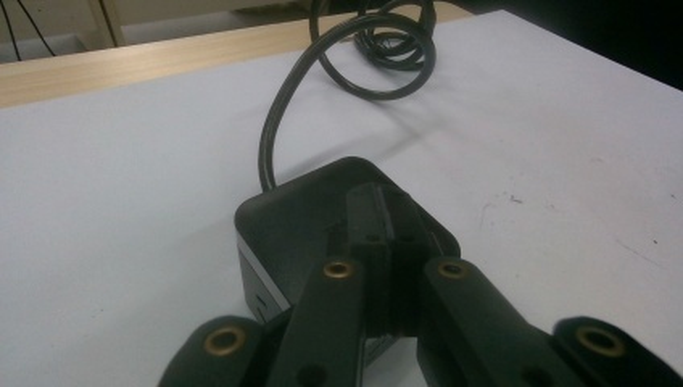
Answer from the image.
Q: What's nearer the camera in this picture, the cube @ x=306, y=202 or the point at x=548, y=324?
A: the cube @ x=306, y=202
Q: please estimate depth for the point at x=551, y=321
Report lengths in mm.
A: The camera is 168 millimetres from the point at x=551, y=321.
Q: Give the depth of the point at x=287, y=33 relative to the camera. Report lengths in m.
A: 0.375 metres.
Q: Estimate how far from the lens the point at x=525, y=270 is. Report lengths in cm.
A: Estimated at 18.7 centimetres.
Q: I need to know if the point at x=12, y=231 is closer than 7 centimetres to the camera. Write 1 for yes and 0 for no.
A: 0
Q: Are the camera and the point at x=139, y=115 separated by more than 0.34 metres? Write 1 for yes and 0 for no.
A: 0
